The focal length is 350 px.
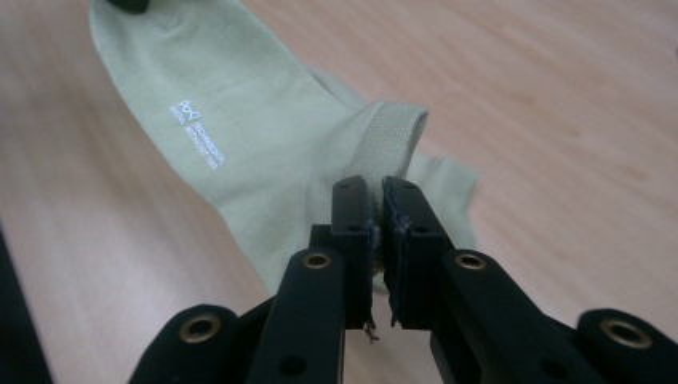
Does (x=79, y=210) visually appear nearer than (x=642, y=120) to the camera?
Yes

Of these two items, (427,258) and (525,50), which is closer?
(427,258)

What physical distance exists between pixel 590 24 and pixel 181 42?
1.191 ft

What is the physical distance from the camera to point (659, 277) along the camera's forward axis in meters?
0.203

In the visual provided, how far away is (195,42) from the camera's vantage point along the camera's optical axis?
0.558 ft

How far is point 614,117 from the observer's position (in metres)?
0.267

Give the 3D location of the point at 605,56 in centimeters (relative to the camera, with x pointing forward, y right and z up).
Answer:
(30.3, 23.4, 11.8)

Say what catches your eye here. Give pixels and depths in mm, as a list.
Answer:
- ribbed cuff [390, 133]: 110 mm

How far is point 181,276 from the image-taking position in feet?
0.646

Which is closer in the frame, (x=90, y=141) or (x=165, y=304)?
(x=165, y=304)

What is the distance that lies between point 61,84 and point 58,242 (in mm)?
143

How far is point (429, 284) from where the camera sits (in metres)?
0.075

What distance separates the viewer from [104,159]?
0.237 metres

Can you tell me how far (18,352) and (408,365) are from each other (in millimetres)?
198

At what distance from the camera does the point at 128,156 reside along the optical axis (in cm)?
23.9

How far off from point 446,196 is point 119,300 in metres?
0.204

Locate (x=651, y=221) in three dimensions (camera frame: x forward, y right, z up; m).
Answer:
(0.223, 0.202, -0.019)

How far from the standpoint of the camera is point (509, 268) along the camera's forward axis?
0.204 metres
